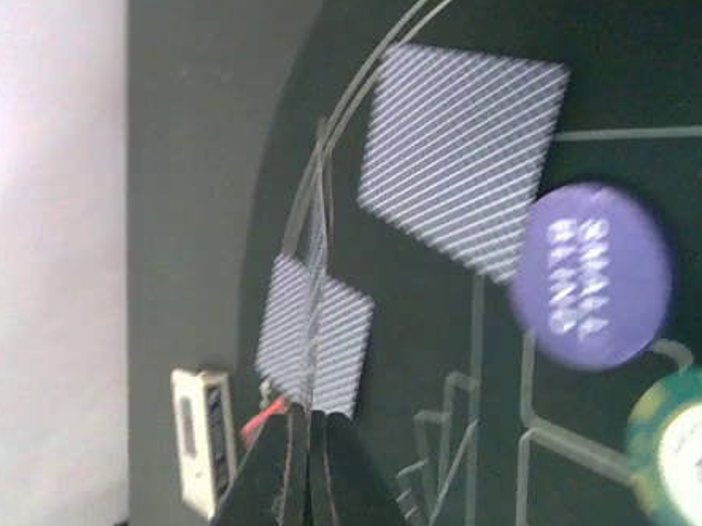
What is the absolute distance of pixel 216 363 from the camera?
0.419m

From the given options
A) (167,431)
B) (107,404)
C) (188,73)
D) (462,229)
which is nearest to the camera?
(462,229)

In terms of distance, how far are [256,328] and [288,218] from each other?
0.076m

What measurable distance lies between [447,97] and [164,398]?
1.377 ft

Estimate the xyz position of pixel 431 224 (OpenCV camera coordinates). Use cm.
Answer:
(2.7, -1.3, 21.9)

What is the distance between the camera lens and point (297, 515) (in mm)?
64

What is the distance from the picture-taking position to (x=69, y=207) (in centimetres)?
65.5

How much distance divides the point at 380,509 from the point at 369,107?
201 millimetres

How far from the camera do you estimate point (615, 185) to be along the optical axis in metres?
0.161

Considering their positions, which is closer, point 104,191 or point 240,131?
point 240,131

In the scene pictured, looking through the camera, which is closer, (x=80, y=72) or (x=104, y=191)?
(x=80, y=72)

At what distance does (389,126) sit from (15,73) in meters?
0.527

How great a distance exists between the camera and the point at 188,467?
1.400 ft

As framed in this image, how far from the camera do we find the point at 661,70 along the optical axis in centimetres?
14.8

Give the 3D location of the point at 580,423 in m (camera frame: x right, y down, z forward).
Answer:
(0.061, 0.043, 0.177)

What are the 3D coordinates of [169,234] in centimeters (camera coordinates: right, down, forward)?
(-14.9, -2.3, 49.7)

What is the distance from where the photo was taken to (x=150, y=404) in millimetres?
584

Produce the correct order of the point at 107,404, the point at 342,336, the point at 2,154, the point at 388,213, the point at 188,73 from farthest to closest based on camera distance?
the point at 107,404 → the point at 2,154 → the point at 188,73 → the point at 342,336 → the point at 388,213

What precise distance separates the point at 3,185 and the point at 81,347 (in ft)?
0.675

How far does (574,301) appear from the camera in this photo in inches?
6.65

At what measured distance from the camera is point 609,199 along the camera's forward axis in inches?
6.19

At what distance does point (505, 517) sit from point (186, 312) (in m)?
0.319

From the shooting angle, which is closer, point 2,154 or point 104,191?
point 2,154
